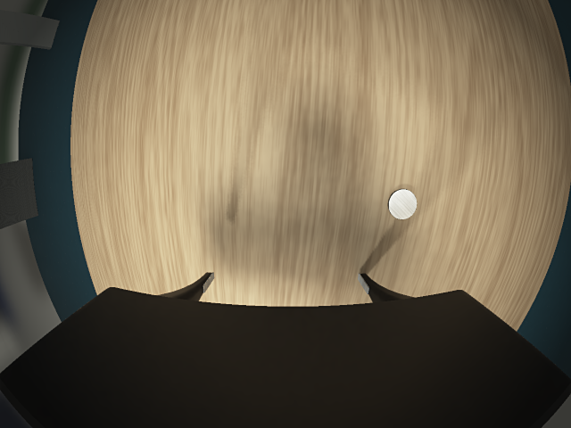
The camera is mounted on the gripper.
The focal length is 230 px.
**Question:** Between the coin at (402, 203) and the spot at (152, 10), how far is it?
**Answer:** 25.8 cm.

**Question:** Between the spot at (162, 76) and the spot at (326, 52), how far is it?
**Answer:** 12.0 cm.

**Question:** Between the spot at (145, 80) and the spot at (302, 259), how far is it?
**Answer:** 18.5 cm.

